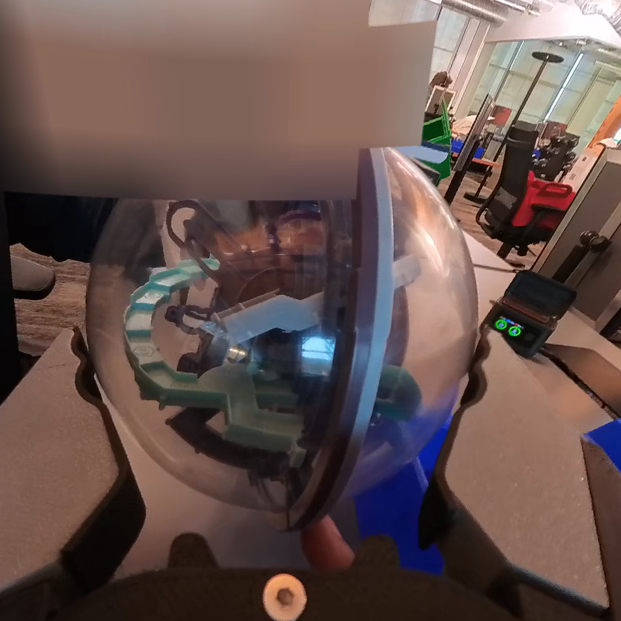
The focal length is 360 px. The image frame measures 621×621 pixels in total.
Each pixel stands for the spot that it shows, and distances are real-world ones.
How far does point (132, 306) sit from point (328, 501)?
3.05 inches

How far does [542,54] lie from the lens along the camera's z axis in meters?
5.301

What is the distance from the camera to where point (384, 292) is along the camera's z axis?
0.277 ft

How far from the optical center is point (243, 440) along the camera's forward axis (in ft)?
0.311

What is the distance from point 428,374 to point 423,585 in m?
0.060

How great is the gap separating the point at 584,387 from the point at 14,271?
77.1 cm

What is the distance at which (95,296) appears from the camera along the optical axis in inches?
4.38

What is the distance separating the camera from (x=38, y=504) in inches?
2.29

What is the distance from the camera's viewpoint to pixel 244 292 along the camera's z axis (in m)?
0.098

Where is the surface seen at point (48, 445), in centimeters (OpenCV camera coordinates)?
(-5.5, 2.9, 7.0)

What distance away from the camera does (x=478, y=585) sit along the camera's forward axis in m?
0.059

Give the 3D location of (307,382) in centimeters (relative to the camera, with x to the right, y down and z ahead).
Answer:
(-0.1, 1.9, 9.2)

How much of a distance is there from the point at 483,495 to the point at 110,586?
0.064 meters

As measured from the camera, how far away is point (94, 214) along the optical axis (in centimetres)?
35.7

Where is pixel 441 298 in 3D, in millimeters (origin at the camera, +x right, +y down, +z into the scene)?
(37, -2, 107)

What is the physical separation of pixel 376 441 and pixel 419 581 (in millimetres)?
51

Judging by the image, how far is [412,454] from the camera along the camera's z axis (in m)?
0.112
